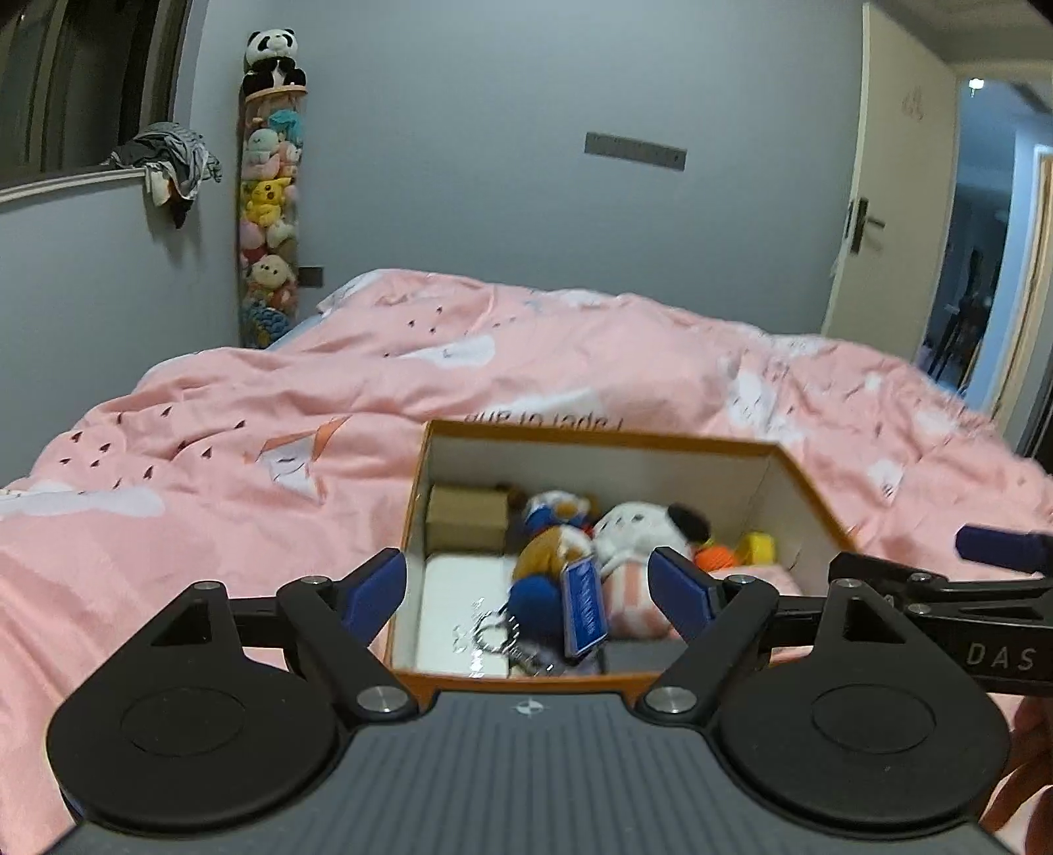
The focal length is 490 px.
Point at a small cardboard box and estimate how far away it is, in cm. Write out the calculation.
Location: (466, 517)
Opposite edges: (466, 487), (466, 551)
Size in pixels = 551 - 487 = 64 px
Real size ≈ 4.8 cm
Depth = focal length · real size / size in pixels = 490 · 4.8 / 64 = 36.8 cm
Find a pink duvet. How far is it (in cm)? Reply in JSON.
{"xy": [254, 470], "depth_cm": 38.2}
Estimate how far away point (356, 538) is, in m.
0.35
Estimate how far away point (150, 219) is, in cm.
110.1
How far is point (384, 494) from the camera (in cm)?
40.5
